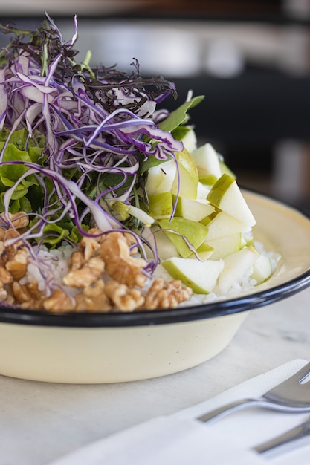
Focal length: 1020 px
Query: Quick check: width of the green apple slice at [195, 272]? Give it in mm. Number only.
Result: 16
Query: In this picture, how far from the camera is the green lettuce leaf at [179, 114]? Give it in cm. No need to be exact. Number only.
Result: 57
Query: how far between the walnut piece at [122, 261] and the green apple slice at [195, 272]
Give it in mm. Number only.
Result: 49
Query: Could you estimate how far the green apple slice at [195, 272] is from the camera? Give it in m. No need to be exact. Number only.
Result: 0.52
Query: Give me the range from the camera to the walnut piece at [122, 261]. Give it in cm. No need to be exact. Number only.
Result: 49
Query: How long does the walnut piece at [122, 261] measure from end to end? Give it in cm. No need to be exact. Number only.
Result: 3
